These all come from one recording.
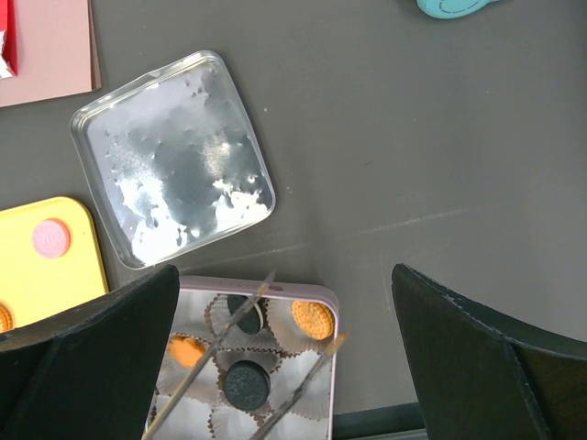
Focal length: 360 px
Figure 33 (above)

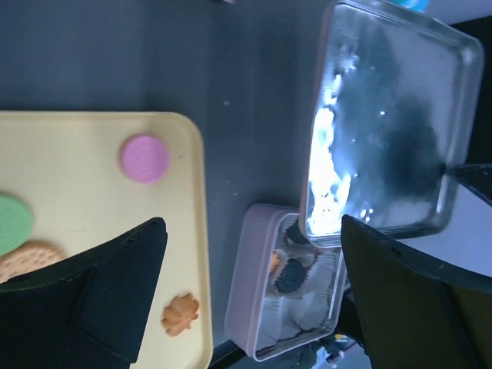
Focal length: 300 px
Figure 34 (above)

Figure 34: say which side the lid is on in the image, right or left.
right
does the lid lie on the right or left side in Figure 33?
left
